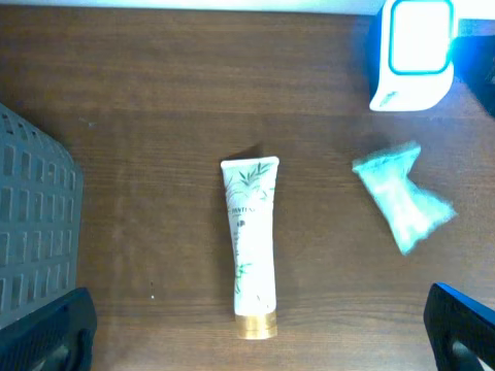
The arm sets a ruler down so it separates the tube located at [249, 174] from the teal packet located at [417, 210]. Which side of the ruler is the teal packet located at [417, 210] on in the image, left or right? right
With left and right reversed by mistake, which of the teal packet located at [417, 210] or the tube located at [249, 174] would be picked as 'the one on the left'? the teal packet
